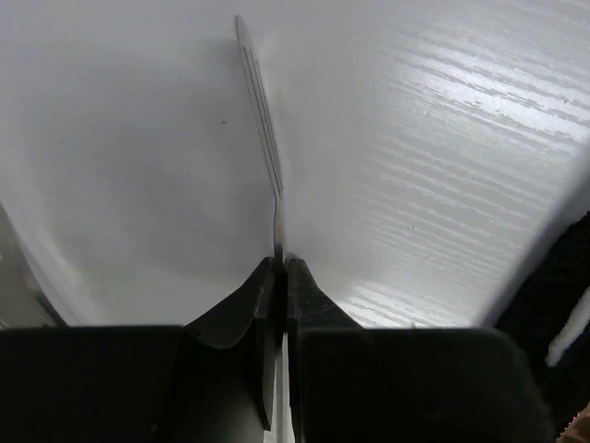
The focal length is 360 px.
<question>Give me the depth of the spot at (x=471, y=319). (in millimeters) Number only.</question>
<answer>151</answer>
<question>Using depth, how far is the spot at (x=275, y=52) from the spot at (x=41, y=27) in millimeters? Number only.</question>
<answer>91</answer>
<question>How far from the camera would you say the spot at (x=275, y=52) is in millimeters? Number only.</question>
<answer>132</answer>
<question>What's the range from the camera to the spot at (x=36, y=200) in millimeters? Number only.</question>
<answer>154</answer>
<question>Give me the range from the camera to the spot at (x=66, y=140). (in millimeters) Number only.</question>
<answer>147</answer>
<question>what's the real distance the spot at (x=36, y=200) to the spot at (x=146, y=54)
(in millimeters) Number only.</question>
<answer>80</answer>
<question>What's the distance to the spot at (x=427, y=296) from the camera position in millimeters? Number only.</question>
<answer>151</answer>
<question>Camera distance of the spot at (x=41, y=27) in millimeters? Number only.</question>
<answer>137</answer>
